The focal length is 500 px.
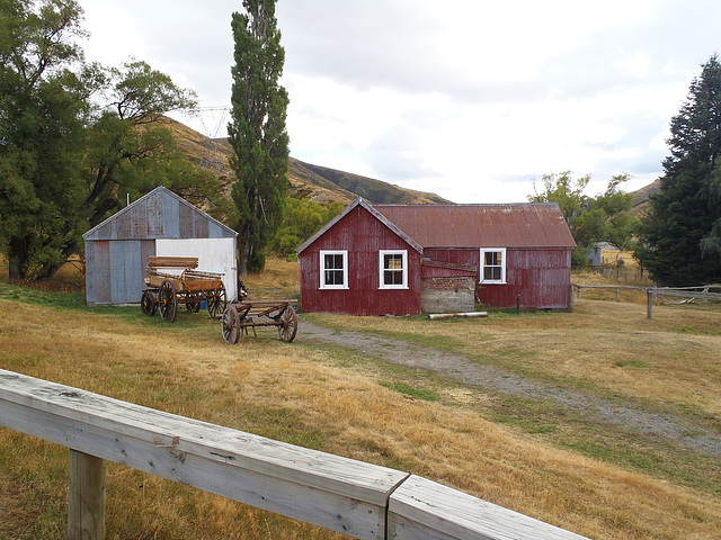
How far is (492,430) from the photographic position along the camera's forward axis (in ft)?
24.3

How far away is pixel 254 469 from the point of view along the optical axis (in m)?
2.07

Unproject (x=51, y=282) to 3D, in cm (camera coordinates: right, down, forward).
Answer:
(-1664, 70, 2683)

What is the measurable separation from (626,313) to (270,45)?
27.2m

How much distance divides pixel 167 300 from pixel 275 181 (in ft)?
56.9

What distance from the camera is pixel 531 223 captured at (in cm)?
2559

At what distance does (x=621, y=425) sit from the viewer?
27.3ft

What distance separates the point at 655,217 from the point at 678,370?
95.2 ft

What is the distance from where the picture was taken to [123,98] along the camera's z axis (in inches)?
1136

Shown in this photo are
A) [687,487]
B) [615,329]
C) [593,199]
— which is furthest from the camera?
[593,199]

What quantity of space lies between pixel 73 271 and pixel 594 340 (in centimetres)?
3022

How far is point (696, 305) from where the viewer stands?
28.1 meters

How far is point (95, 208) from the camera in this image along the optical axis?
2970cm

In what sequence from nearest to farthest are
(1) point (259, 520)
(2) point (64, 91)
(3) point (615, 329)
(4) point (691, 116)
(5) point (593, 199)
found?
1. (1) point (259, 520)
2. (3) point (615, 329)
3. (2) point (64, 91)
4. (4) point (691, 116)
5. (5) point (593, 199)

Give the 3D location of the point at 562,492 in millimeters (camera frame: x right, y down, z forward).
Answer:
(2171, 2389, 5352)

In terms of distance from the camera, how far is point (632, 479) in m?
5.96

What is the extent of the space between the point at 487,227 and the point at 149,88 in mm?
20743

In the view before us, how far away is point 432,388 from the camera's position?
33.1ft

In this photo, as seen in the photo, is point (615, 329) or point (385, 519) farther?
point (615, 329)

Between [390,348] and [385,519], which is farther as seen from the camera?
[390,348]

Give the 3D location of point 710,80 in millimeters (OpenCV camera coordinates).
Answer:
(24385, -13233, 34750)

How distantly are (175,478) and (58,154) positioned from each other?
27.2 metres

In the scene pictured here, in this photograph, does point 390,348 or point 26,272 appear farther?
point 26,272
